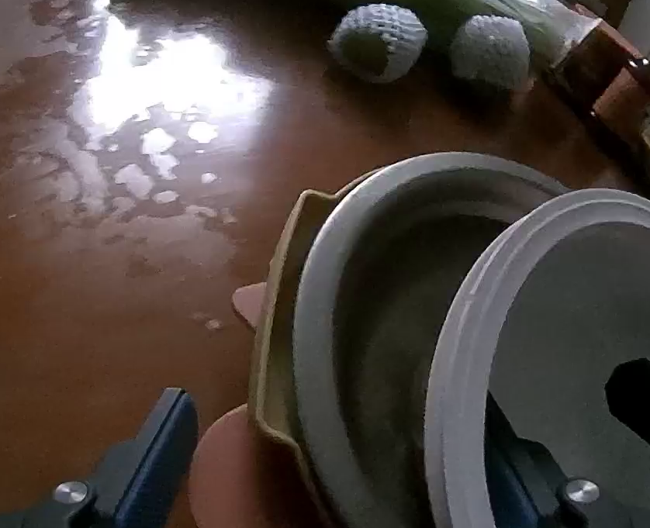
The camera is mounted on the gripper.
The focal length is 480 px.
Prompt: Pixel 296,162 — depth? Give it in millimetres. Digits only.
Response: 232

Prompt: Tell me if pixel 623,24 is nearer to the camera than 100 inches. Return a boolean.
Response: True

